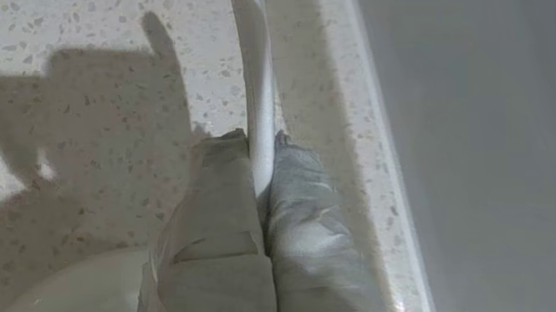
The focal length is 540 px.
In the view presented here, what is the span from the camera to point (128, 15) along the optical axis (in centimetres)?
22.9

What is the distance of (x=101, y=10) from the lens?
0.733ft

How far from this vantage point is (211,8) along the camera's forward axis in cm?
25.2

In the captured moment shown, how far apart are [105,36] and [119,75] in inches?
0.71

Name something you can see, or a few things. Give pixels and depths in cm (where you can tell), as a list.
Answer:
- spoon [249,42]
- counter [17,8]: 20.5 cm

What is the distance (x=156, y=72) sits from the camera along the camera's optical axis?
0.751 feet

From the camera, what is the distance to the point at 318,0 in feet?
0.809

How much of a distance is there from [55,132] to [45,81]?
0.021 m

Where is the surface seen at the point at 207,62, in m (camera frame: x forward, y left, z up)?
(0.243, 0.032, 0.042)

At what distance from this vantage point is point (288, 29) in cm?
25.3

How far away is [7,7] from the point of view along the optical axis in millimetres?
204

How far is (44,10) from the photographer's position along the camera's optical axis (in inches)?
8.30

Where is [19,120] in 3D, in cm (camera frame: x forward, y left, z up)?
(19.4, 9.8, 1.4)
